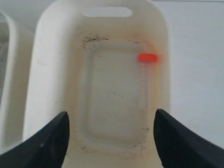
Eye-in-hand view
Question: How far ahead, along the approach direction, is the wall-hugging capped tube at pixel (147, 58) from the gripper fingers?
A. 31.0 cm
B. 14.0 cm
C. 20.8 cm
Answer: C.

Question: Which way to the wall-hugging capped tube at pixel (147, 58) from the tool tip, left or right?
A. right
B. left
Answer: A.

